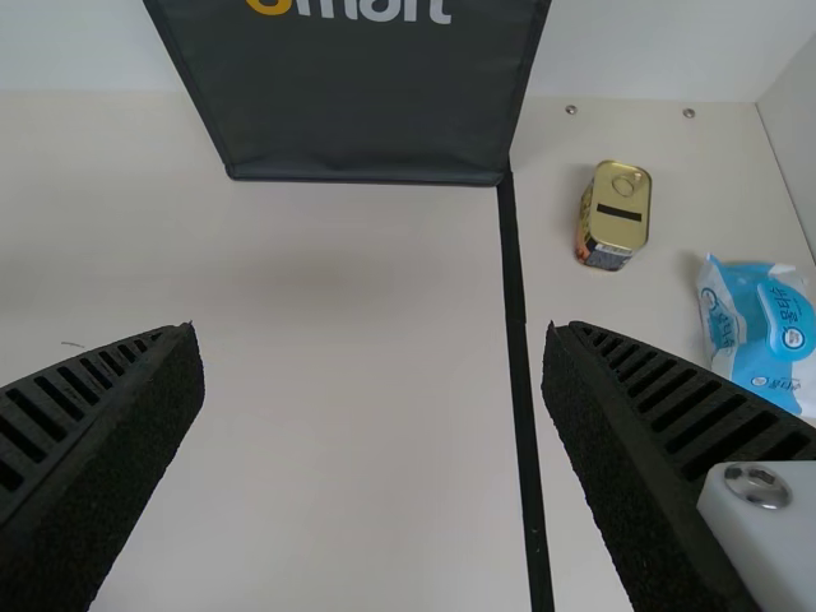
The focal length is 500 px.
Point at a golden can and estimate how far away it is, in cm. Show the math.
Pixel: (616, 203)
Opposite edges: (608, 269), (621, 164)
Size in the image = sqrt((621 - 608)**2 + (269 - 164)**2) = 106 px
Physical size ~ 10.7 cm
Depth = focal length * physical size / size in the image = 500 * 10.7 / 106 = 50.5 cm
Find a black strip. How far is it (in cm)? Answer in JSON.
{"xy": [539, 576], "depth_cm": 38.5}
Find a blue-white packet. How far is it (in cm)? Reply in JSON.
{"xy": [757, 318], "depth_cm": 41.9}
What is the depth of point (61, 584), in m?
0.066
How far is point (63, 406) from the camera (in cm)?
8.2
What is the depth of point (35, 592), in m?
0.063
